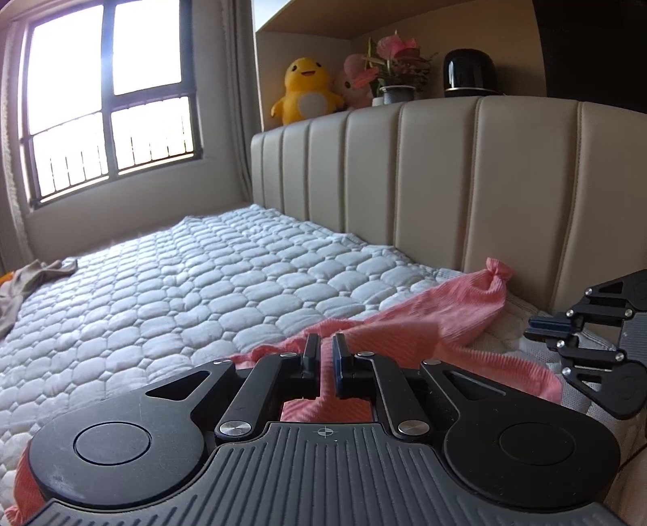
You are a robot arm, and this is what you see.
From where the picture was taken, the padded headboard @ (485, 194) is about 44 centimetres away.
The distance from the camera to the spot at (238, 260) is 72 centimetres.
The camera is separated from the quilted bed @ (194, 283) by 63 centimetres.
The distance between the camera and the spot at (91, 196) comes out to 152 centimetres.
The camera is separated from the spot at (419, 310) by 41 centimetres.
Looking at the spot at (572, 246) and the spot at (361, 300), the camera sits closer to the spot at (572, 246).
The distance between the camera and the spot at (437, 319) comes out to 38 centimetres.
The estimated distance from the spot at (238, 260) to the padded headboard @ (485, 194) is 56 centimetres.
